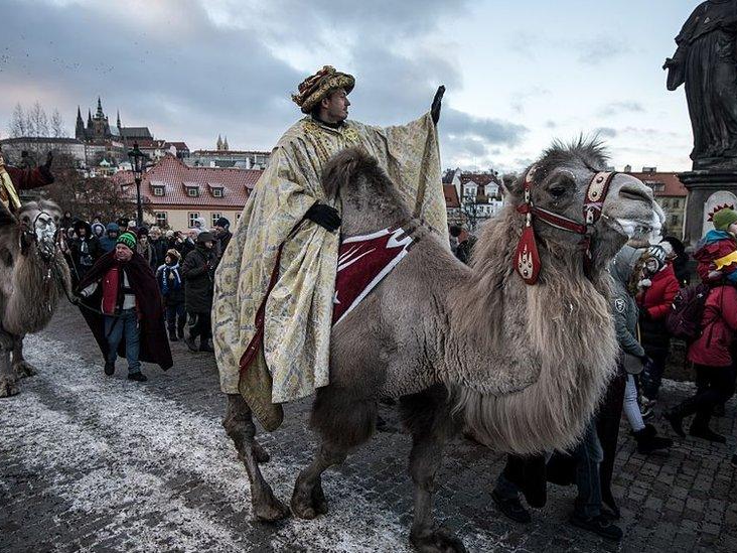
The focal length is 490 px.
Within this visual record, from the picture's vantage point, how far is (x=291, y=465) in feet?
14.9

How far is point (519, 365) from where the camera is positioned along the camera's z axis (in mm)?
2532

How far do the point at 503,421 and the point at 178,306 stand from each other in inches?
332

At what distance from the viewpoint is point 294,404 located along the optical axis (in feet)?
20.4

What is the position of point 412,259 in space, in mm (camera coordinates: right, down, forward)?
(262, -105, 3043)

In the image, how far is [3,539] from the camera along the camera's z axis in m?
3.27

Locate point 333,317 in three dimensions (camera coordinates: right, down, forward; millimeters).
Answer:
(-222, 256, 3014)

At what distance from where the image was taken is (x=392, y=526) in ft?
12.1

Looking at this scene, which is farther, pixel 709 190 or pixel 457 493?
pixel 709 190

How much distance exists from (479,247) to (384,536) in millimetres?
2237

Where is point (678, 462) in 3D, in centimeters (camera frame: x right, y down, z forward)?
(298, 181, 503)

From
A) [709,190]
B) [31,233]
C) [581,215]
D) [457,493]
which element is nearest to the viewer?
[581,215]

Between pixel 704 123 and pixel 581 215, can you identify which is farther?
pixel 704 123

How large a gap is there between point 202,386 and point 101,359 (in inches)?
94.8

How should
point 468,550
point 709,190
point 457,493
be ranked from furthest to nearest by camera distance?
1. point 709,190
2. point 457,493
3. point 468,550

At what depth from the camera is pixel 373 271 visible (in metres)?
3.01

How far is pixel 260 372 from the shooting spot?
324cm

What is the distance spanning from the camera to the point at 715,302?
5.60 m

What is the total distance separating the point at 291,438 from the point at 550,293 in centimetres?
356

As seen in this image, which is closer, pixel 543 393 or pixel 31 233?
pixel 543 393

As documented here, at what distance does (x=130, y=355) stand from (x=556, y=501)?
567 cm

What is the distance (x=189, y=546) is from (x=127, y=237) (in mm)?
4931

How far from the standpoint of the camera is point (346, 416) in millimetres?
3029
